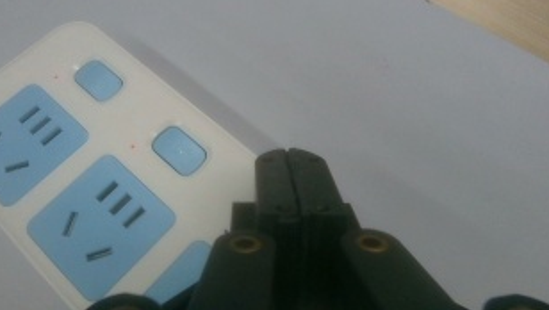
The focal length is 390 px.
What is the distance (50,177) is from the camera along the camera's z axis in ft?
0.390

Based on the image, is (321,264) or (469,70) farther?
(469,70)

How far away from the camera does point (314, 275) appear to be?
8.2cm

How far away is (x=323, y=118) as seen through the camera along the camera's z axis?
166mm

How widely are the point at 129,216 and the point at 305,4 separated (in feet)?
0.433

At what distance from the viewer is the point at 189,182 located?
12.1 cm

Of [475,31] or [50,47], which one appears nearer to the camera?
[50,47]

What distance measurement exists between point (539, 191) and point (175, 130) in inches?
5.63

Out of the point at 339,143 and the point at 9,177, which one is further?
the point at 339,143

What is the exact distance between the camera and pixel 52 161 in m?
0.121

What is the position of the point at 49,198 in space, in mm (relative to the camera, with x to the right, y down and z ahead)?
(-70, 14, 116)

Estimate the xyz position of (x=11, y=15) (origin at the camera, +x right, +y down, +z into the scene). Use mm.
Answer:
(-126, -67, 177)

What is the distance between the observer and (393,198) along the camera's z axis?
0.154 m

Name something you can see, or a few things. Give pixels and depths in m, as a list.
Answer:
- power strip [88, 200]: 0.117 m

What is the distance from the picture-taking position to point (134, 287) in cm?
10.8

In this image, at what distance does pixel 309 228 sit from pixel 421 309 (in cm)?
2.8

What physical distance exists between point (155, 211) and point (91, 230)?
0.020 m

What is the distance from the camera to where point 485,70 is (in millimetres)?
180
